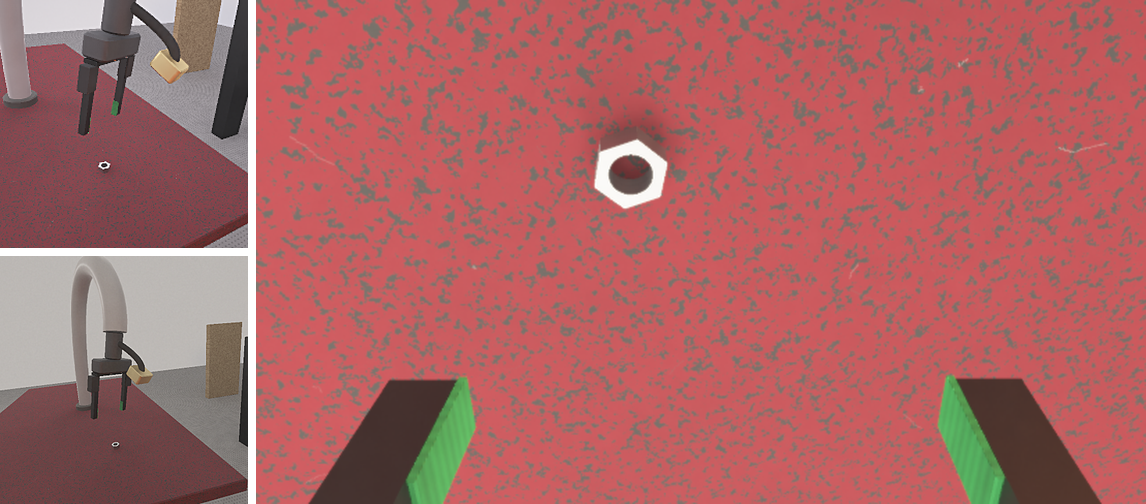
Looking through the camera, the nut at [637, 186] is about 22.4 cm away.
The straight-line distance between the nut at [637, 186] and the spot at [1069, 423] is 21.6 cm.
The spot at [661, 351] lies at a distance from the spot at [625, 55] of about 10.6 cm.
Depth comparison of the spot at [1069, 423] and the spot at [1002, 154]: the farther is the spot at [1069, 423].
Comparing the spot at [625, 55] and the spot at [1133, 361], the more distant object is the spot at [1133, 361].
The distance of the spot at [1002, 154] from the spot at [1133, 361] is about 12.2 cm.
